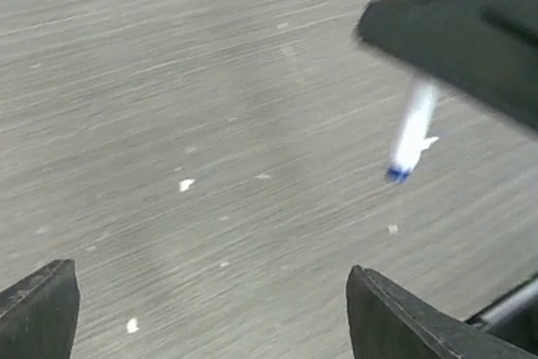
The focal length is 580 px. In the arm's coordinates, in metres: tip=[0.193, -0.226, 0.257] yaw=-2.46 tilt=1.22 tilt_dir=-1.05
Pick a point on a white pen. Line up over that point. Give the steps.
White pen: at (413, 140)
Spot straight below the gripper: (57, 342)
Offset right in the image ≈ 0.069 m
Offset up in the image ≈ 0.048 m
Image right, in the arm's axes = (cos(yaw), sin(yaw)) = (cos(-2.46), sin(-2.46)) = (-0.777, -0.630)
Image up, in the arm's axes = (-sin(yaw), cos(yaw)) = (0.630, -0.777)
Move = offset right · image right + offset up · image up = 0.069 · (-0.777, -0.630) + 0.048 · (0.630, -0.777) = (-0.023, -0.081) m
Target = tip + move = (0.193, -0.226) + (-0.023, -0.081) = (0.170, -0.307) m
Distance to move = √((-0.023)² + (-0.081)²) = 0.084 m
Lined up to begin with (within 0.02 m)? 0.084 ≥ 0.02, so no
